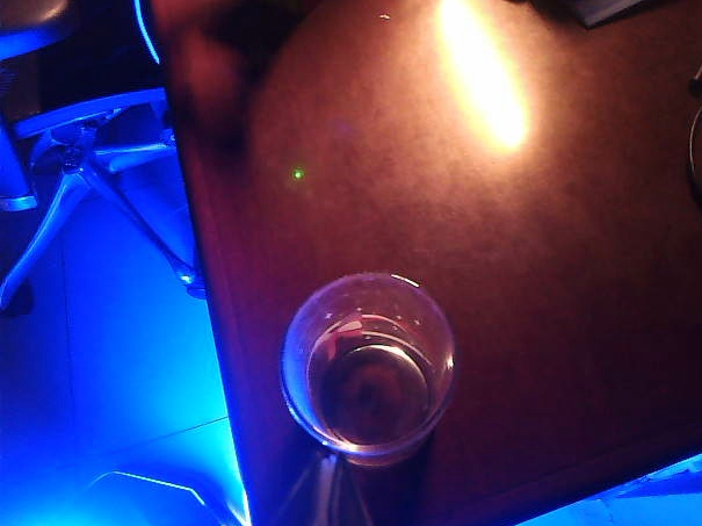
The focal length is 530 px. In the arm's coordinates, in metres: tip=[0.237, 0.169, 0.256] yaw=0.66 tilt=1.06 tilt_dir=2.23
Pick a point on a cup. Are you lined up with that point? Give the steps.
Cup: at (369, 354)
Where the gripper would land if lowered vertically: (366, 523)
Gap right in the image ≈ -0.001 m
Gap up in the image ≈ 0.091 m
Image right, in the arm's axes = (cos(yaw), sin(yaw)) = (cos(0.66), sin(0.66)) = (0.790, 0.613)
Image up, in the arm's axes = (-sin(yaw), cos(yaw)) = (-0.613, 0.790)
Move = gap right · image right + gap up · image up = -0.001 · (0.790, 0.613) + 0.091 · (-0.613, 0.790) = (-0.057, 0.071) m
Goal = tip + move = (0.237, 0.169) + (-0.057, 0.071) = (0.180, 0.240) m
Distance to move = √((-0.057)² + 0.071²) = 0.091 m
Lined up (within 0.02 m)? 0.091 ≥ 0.02, so no
